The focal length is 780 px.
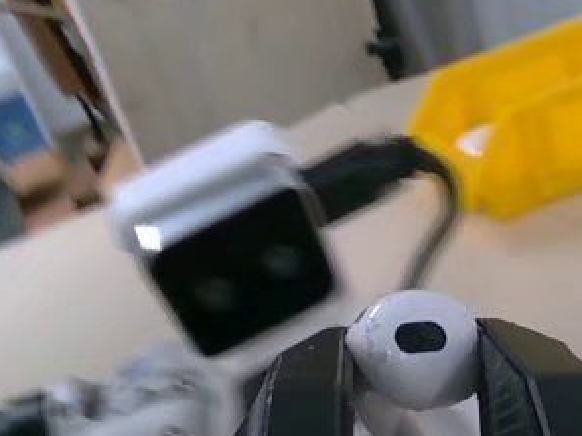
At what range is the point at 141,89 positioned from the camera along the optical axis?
1.14m

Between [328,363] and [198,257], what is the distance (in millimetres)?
115

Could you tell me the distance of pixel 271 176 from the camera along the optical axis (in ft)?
0.65

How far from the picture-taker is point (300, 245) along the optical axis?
20.3 cm

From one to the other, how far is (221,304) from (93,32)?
96.5cm

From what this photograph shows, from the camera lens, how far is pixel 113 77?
3.671 ft

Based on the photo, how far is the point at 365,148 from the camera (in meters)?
0.22

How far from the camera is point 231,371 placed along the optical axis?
216 mm

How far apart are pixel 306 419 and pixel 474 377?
31 millimetres

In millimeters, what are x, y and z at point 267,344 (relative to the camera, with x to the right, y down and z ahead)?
(-7, 35, 215)

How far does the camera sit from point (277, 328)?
0.21m

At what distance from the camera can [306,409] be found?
0.240 feet

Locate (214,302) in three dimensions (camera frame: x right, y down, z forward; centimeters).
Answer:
(-1.9, 2.2, 20.1)

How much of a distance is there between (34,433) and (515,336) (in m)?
0.21

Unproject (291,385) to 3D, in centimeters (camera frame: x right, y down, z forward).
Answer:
(0.0, 1.7, 7.7)

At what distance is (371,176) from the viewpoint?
0.722ft

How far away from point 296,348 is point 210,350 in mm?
123

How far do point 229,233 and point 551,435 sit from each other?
0.442ft
